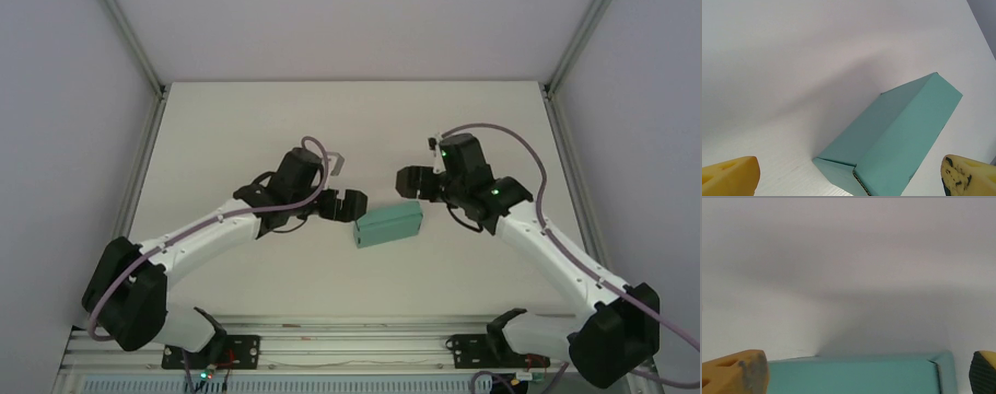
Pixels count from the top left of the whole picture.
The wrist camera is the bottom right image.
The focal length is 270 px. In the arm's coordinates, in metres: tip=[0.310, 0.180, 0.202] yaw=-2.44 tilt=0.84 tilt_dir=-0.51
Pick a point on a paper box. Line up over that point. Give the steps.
Paper box: at (859, 388)
Where the gripper would land: (916, 360)
Offset right in the image ≈ -0.038 m
Offset up in the image ≈ -0.017 m
Image right, in the arm's axes = (cos(yaw), sin(yaw)) = (cos(-2.44), sin(-2.44)) = (-0.764, -0.645)
Image up, in the arm's axes = (-sin(yaw), cos(yaw)) = (0.645, -0.764)
Move = offset right * image right + offset up * image up = -0.038 * (-0.764, -0.645) + (-0.017) * (0.645, -0.764) = (0.018, 0.037) m
New position = tip + move = (0.310, 0.180) + (0.018, 0.037) = (0.328, 0.217) m
Length of the move = sqrt(0.018^2 + 0.037^2) = 0.041 m
Lined up to begin with (within 0.02 m)? 0.041 >= 0.02, so no
